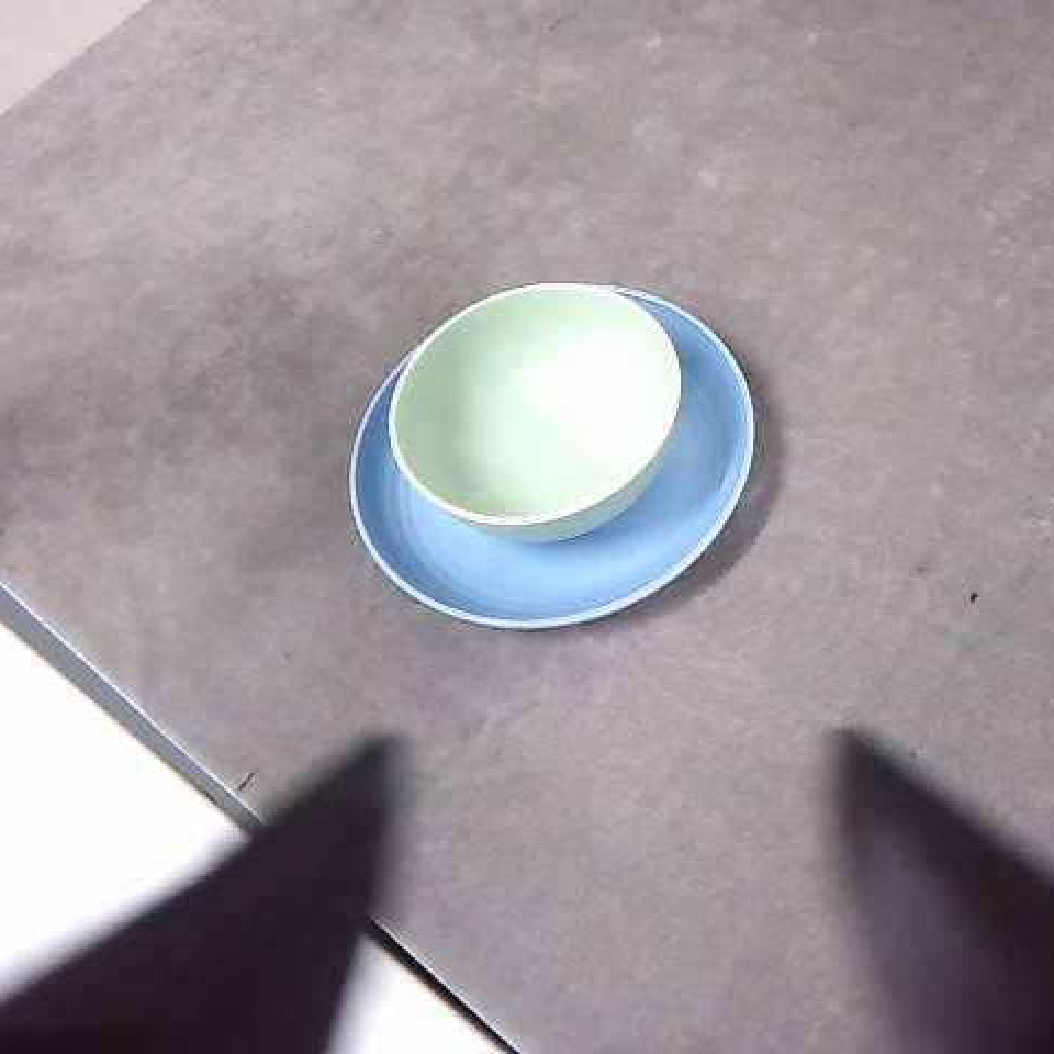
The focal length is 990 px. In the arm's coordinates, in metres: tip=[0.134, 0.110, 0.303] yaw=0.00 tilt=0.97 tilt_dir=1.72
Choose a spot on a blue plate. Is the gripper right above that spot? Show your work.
Blue plate: pixel (464, 572)
Spot straight below the gripper: (774, 1041)
Offset right in the image: about -0.129 m
Offset up in the image: about 0.198 m
Image right, in the arm's axes = (cos(yaw), sin(yaw)) = (cos(0.00), sin(0.00)) = (1.000, 0.000)
Image up, in the arm's axes = (-sin(yaw), cos(yaw)) = (0.000, 1.000)
Move = offset right * image right + offset up * image up = -0.129 * (1.000, 0.000) + 0.198 * (0.000, 1.000) = (-0.129, 0.198) m
Goal = tip + move = (0.134, 0.110) + (-0.129, 0.198) = (0.005, 0.308) m
Length of the move = sqrt((-0.129)^2 + 0.198^2) = 0.236 m
Lined up (within 0.02 m)? 0.236 >= 0.02, so no
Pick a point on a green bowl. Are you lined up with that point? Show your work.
Green bowl: pixel (532, 418)
Spot straight below the gripper: (774, 1041)
Offset right in the image: about -0.097 m
Offset up in the image: about 0.278 m
Image right, in the arm's axes = (cos(yaw), sin(yaw)) = (cos(0.00), sin(0.00)) = (1.000, 0.000)
Image up, in the arm's axes = (-sin(yaw), cos(yaw)) = (0.000, 1.000)
Move = offset right * image right + offset up * image up = -0.097 * (1.000, 0.000) + 0.278 * (0.000, 1.000) = (-0.097, 0.278) m
Goal = tip + move = (0.134, 0.110) + (-0.097, 0.278) = (0.037, 0.388) m
Length of the move = sqrt((-0.097)^2 + 0.278^2) = 0.294 m
Lined up (within 0.02 m)? 0.294 >= 0.02, so no
